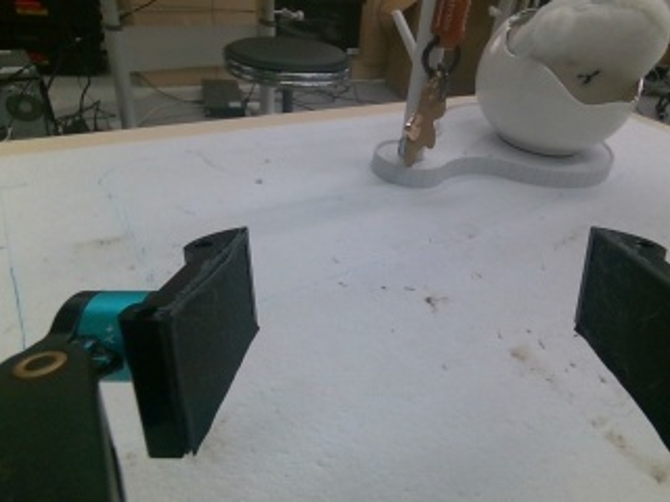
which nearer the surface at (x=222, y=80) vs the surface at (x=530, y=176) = The surface at (x=530, y=176)
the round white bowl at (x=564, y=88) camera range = 0.3m
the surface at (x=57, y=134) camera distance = 1.5m
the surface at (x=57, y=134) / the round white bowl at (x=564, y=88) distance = 1.5m
